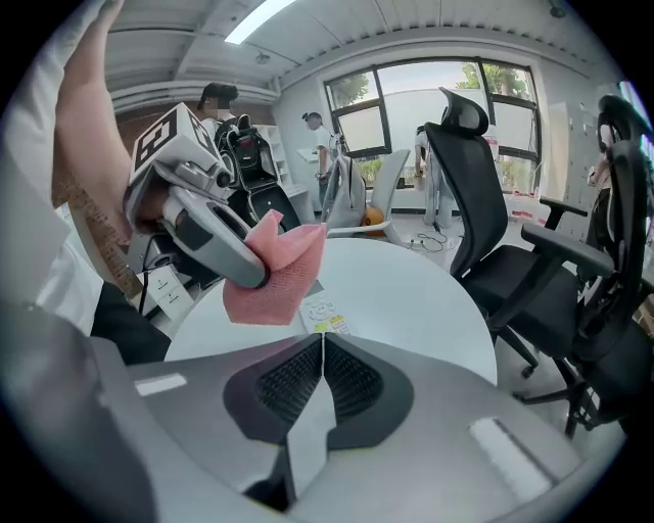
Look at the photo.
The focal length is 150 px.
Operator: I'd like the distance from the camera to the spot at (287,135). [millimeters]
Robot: 2372 millimeters
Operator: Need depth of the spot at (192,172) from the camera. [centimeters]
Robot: 9.8 centimeters
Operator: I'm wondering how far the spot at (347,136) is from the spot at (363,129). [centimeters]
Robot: 31.3 centimeters
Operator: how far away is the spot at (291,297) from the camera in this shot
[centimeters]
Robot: 12.5 centimeters
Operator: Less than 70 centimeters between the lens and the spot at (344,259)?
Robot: Yes
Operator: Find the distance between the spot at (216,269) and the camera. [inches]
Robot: 3.9 inches
